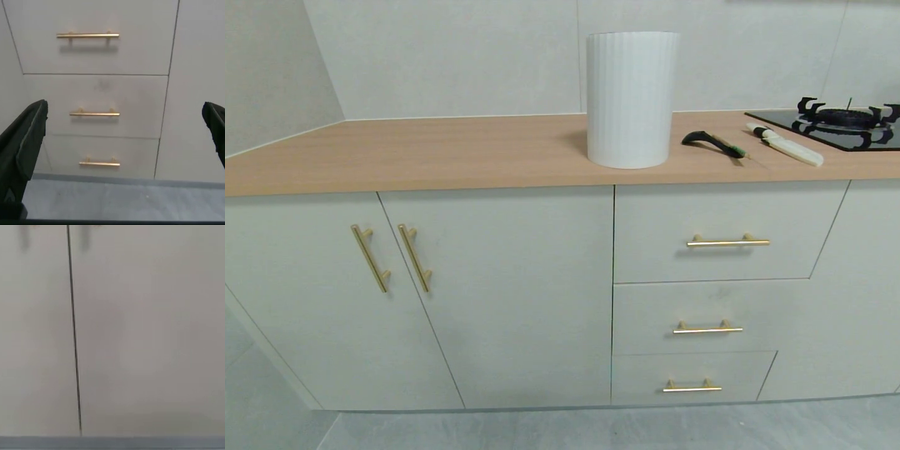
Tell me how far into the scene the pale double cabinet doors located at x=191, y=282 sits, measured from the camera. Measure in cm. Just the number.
57

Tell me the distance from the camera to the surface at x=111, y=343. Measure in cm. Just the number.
63

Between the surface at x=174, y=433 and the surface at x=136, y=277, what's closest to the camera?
surface at x=136, y=277

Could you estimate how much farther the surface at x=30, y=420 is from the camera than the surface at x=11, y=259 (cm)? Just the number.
19

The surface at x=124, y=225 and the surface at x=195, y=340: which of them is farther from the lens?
surface at x=195, y=340

